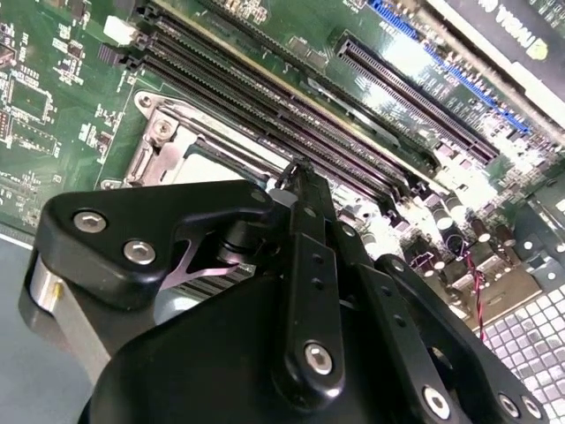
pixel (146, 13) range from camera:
4.9 in
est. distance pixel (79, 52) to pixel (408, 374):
6.6 in
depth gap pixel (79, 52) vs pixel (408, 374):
3.1 in
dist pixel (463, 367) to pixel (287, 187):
3.7 in
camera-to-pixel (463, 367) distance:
3.5 in
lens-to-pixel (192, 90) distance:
6.0 in
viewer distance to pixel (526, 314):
7.1 in
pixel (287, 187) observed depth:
6.1 in
